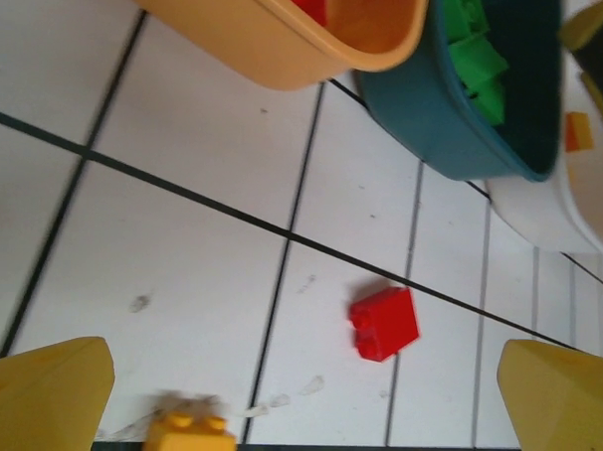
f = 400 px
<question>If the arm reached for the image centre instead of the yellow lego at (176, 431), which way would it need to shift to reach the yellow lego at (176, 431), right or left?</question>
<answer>left</answer>
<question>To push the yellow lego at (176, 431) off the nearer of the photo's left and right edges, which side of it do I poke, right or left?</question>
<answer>right</answer>
